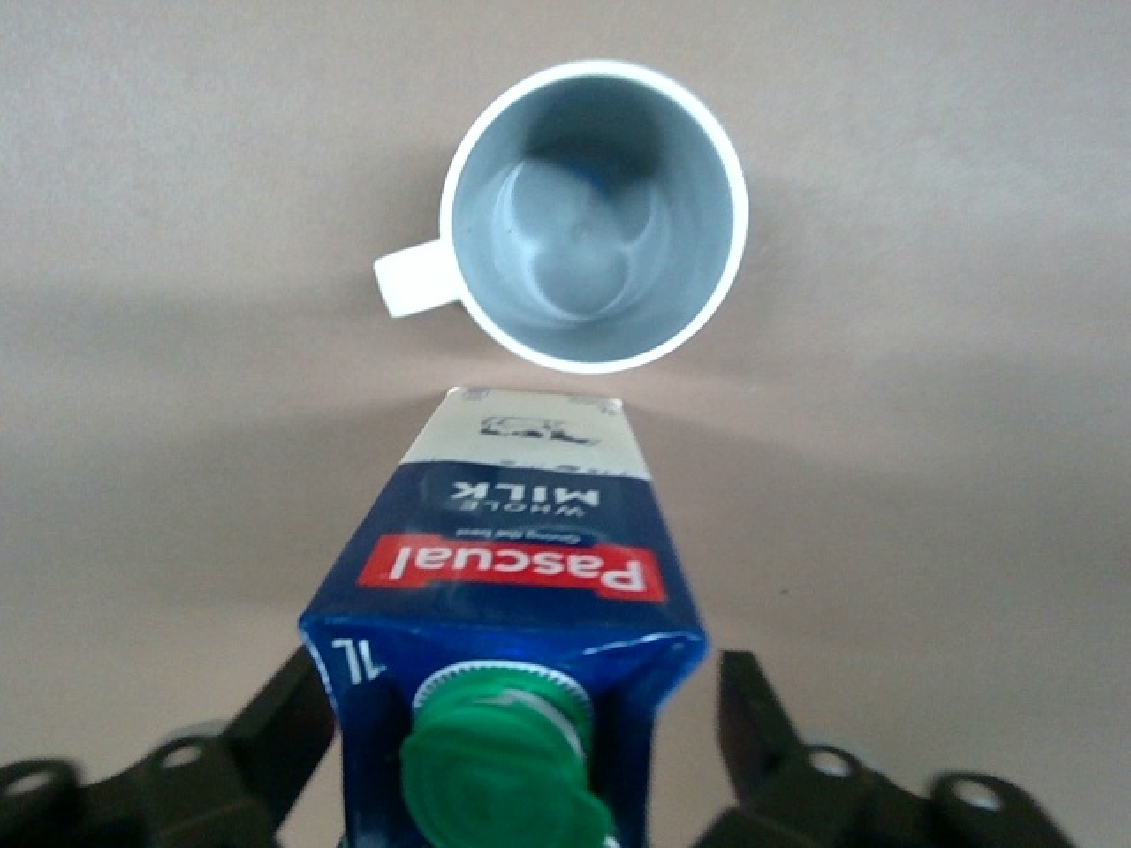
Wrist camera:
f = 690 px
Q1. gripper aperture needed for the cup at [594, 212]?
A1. 0.081 metres

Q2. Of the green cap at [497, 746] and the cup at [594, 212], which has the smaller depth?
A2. the green cap

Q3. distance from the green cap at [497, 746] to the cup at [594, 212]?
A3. 0.215 metres

